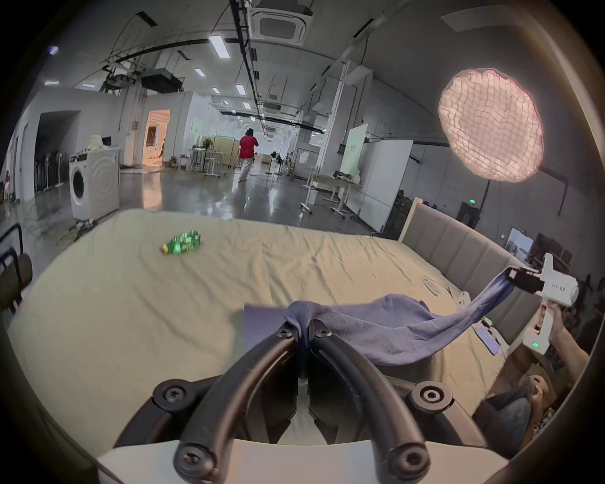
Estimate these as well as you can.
* **depth reading for the spot at (312, 85):** 5.6 meters
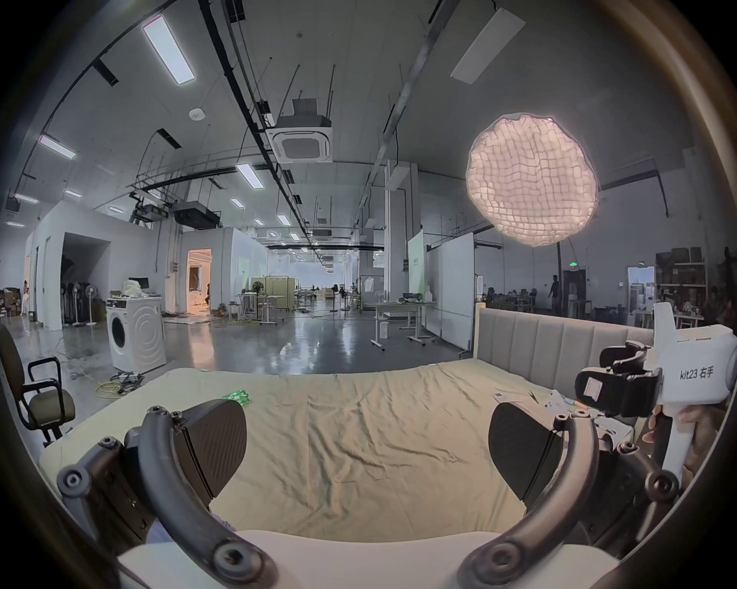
* **depth reading for the spot at (497, 342):** 1.2 meters
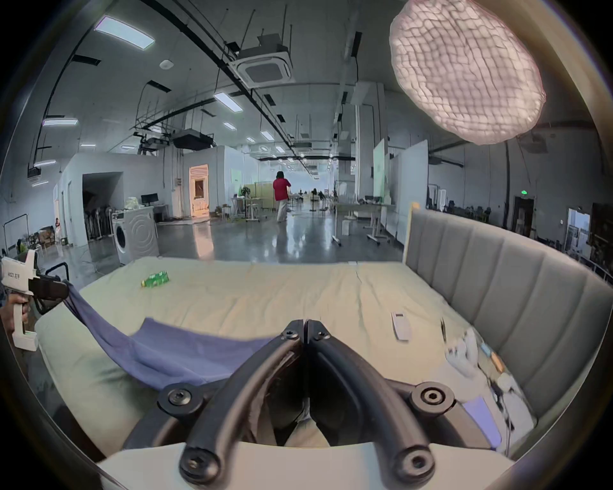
* **depth reading for the spot at (403, 140):** 6.0 meters
